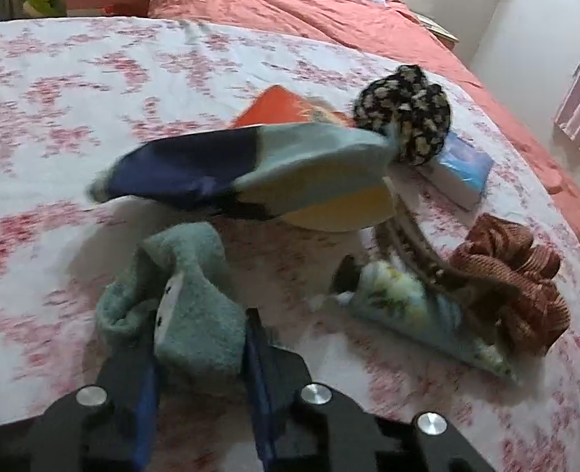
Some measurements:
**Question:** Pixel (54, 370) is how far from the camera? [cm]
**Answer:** 10.9cm

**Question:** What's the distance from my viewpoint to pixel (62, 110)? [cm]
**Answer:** 19.7cm

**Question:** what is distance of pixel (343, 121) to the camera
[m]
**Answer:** 0.197m

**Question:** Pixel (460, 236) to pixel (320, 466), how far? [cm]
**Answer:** 20.2cm

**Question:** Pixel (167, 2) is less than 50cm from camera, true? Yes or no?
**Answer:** no

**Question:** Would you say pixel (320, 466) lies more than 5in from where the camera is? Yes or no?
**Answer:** no

